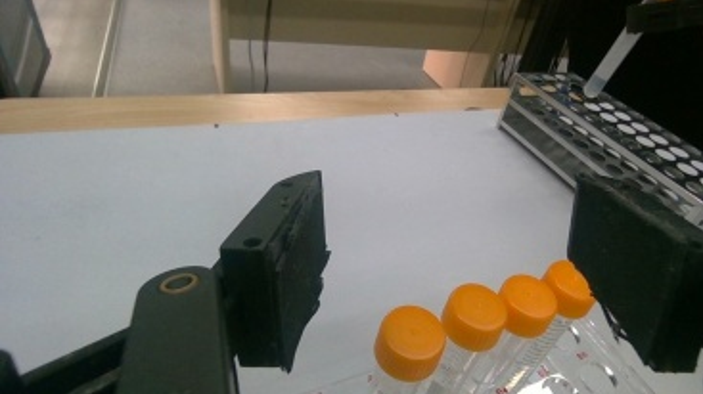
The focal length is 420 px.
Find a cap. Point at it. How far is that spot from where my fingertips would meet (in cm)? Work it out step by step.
Where the fingertips would meet: pixel (442, 202), depth ≈ 11.2 cm
Cap: pixel (525, 293), depth ≈ 14.9 cm
Ahead = object depth − fingertip depth = 14.9 − 11.2 = 3.7 cm
Right of the fingertips ≈ 3.3 cm
Down from the fingertips ≈ 3.4 cm
Total distance = √(ahead² + right² + down²) = √(3.7² + 3.3² + 3.4²) = 6.0 cm
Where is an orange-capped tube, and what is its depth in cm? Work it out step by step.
Pixel: (410, 341)
Opposite edges: (375, 360), (429, 376)
Span in pixels = √((429 − 375)² + (376 − 360)²) = 56 px
Actual span ≈ 1.7 cm
Distance = focal length × actual span / span in pixels = 420 × 1.7 / 56 = 12.8 cm
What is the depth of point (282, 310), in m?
0.07
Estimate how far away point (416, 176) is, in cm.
40.8
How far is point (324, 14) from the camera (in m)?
1.53
